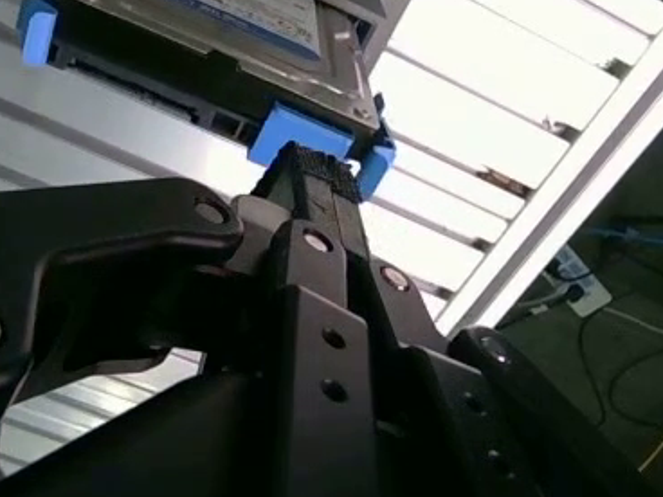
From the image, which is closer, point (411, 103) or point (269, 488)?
point (269, 488)

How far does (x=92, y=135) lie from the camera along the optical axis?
0.380 metres

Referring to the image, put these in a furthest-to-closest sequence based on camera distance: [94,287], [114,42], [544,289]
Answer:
[544,289]
[114,42]
[94,287]

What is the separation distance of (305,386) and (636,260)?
149.0 centimetres

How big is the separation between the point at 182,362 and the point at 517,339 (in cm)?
122.0

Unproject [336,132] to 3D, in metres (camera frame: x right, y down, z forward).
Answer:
(0.001, -0.034, 0.210)

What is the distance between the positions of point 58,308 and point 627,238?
142.4cm

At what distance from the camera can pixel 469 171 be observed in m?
0.406

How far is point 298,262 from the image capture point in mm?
112

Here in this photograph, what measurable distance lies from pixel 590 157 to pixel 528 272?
0.079 m

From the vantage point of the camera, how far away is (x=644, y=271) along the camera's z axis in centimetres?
146.4

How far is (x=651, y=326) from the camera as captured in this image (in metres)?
1.554

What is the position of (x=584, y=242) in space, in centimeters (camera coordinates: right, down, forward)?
(48.2, -1.3, 142.0)

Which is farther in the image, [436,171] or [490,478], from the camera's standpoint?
[436,171]

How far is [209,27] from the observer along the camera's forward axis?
21.4 centimetres

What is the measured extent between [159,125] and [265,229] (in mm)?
271

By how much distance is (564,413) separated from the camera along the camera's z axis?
11.4 cm

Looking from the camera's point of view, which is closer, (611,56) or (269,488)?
(269,488)

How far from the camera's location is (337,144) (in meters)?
0.212

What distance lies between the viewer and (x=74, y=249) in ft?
0.285

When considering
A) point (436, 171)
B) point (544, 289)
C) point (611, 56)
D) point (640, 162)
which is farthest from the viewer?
point (544, 289)

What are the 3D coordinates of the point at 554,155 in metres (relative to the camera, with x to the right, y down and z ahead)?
(0.120, -0.051, 0.400)

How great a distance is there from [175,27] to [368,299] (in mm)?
119
